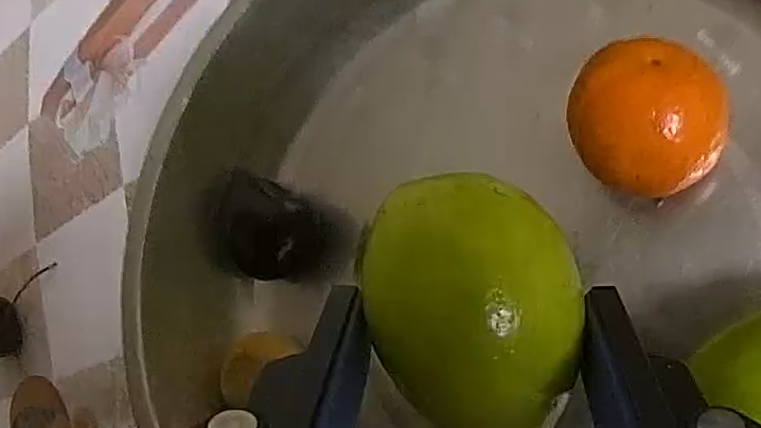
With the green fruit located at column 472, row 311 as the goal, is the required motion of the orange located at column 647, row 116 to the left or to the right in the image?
left

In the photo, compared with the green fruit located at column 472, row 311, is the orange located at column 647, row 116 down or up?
up

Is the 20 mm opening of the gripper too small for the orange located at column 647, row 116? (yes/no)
yes

